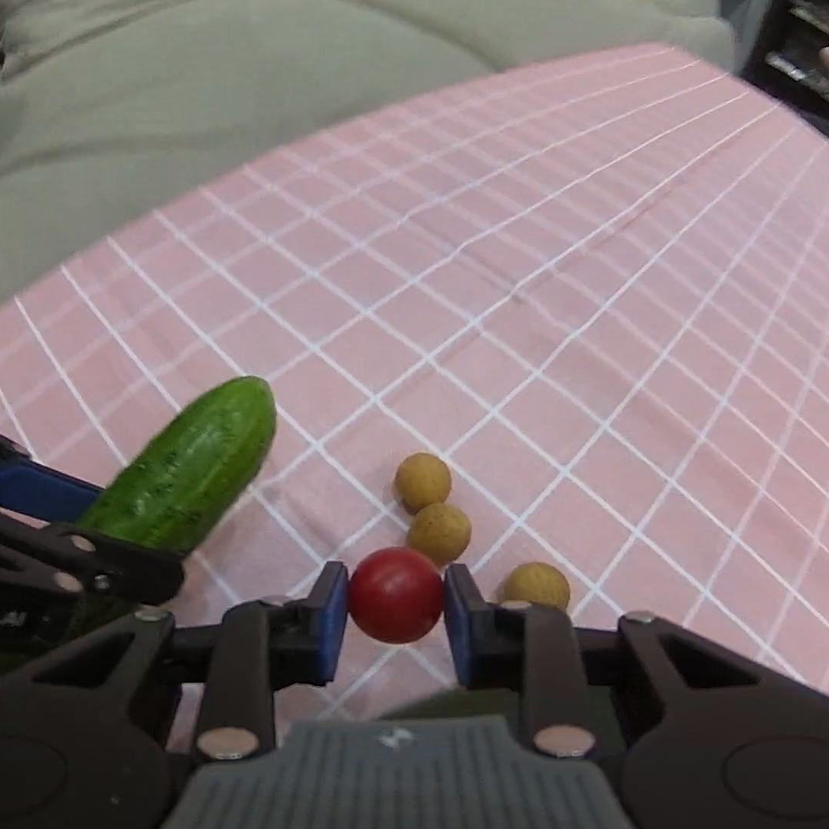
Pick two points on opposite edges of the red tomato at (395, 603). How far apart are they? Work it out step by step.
Real size ~ 2.4 cm
Opposite edges: (395, 548), (395, 644)
Apparent size = 644 - 548 = 96 px
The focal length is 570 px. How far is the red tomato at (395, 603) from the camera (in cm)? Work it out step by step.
Distance = focal length * real size / apparent size = 570 * 2.4 / 96 = 14.2 cm
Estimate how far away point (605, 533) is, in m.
0.26
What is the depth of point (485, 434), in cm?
28.0
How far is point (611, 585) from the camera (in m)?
0.24
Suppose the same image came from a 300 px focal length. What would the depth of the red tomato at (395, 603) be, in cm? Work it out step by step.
Distance = focal length * real size / apparent size = 300 * 2.4 / 96 = 7.5 cm
